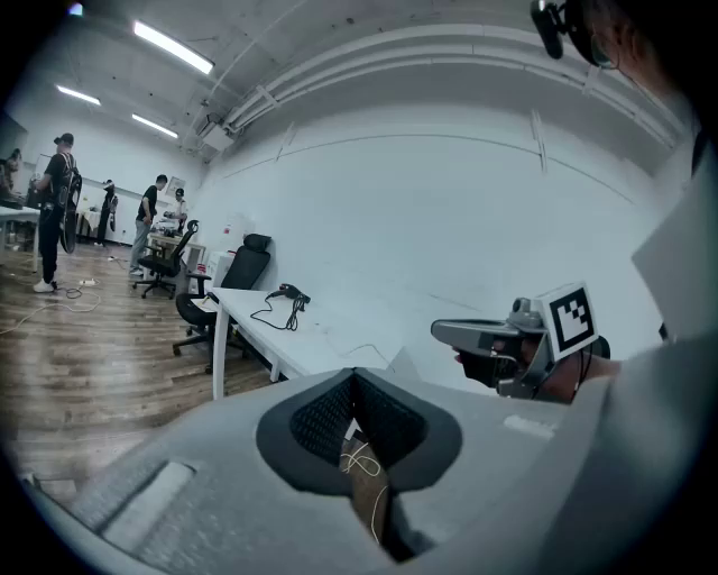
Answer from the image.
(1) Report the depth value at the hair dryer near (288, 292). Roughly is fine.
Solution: 1091 millimeters
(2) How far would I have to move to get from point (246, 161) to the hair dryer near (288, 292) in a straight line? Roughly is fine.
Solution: 2790 millimeters
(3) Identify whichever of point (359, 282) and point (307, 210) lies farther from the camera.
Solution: Point (307, 210)
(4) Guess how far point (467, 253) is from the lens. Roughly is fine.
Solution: 796 millimeters
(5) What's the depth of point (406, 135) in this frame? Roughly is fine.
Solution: 997 millimeters
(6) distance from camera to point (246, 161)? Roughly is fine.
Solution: 2164 millimeters
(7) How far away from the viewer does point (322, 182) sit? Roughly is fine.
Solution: 1286 millimeters
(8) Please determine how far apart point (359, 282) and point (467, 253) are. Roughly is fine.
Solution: 640 millimeters
